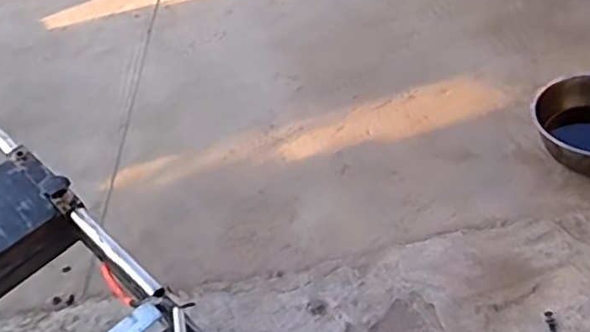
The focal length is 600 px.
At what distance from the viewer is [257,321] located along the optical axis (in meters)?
1.034

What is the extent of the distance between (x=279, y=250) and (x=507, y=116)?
0.614 meters

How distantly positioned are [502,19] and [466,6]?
11.6 cm

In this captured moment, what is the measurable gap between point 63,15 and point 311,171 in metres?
1.257

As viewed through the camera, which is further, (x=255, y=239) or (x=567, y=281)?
(x=255, y=239)

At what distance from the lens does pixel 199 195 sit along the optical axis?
131.0 centimetres

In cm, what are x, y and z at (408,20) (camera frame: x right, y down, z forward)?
(32.1, -41.2, 164.5)

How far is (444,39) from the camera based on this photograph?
1.648 metres

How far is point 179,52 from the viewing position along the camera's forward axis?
1.580m

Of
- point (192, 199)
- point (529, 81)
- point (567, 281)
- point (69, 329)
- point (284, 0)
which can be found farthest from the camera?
point (284, 0)

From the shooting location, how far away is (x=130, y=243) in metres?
1.272

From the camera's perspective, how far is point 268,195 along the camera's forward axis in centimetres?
124.4

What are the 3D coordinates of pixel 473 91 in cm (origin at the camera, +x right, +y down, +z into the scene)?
(42.6, -17.8, 138.0)

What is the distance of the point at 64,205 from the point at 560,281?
2.590 ft

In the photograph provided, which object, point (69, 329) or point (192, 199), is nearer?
point (69, 329)

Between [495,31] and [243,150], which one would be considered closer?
[243,150]

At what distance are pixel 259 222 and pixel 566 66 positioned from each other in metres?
0.864

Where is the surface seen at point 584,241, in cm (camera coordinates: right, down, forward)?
(51.3, 13.6, 101.4)

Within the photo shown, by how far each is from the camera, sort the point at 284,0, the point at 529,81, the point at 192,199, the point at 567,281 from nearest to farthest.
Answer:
the point at 567,281 → the point at 192,199 → the point at 529,81 → the point at 284,0

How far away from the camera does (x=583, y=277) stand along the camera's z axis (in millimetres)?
960

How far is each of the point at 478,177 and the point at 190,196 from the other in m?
0.608

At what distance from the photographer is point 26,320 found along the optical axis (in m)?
1.185

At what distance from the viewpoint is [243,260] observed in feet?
3.847
